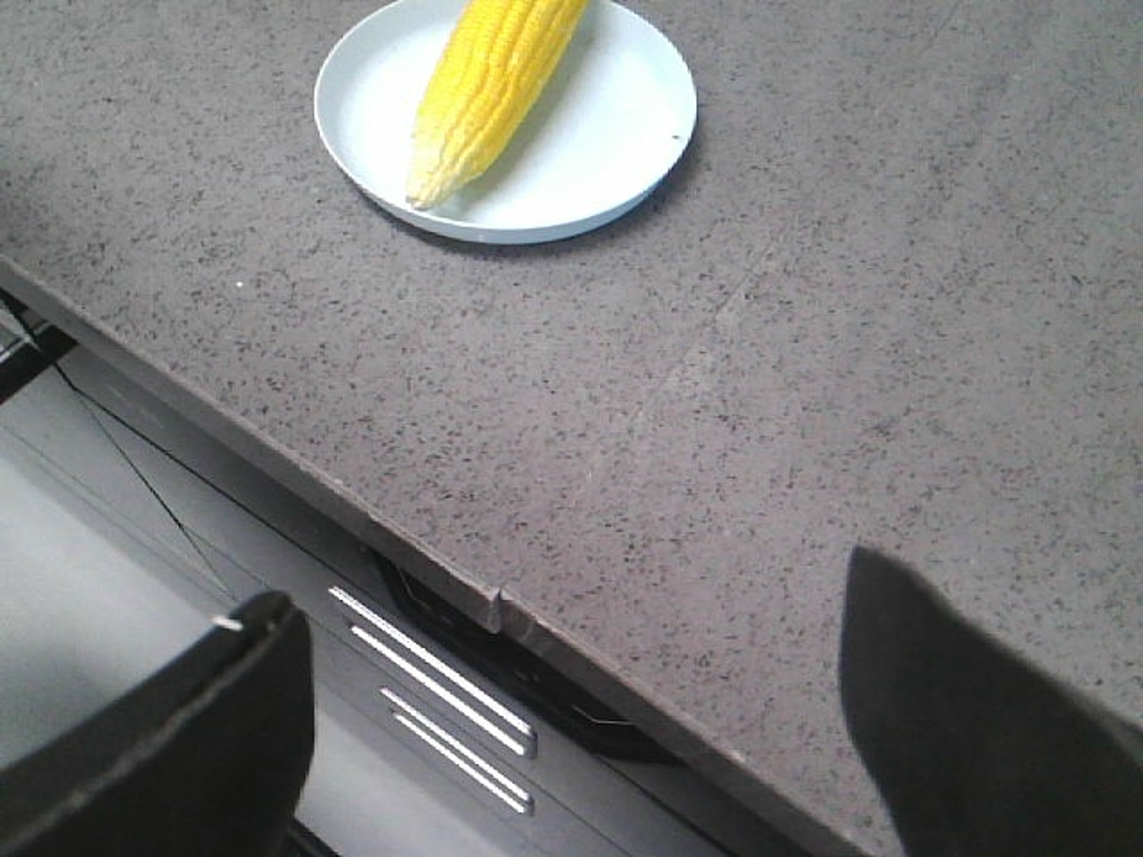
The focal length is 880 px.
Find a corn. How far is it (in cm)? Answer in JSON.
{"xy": [506, 45], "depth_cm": 39.7}
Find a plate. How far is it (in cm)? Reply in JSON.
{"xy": [609, 125], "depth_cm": 44.4}
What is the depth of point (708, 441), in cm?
35.0
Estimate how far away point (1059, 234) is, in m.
0.42
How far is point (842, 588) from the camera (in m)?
0.32
